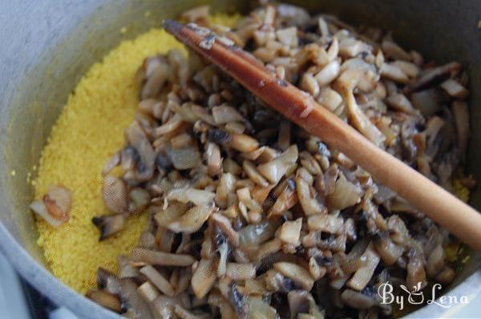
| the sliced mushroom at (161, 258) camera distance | 38.7 centimeters. |
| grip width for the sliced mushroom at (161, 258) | 0.6 centimeters. |
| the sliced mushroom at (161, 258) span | 2.9 centimeters. |
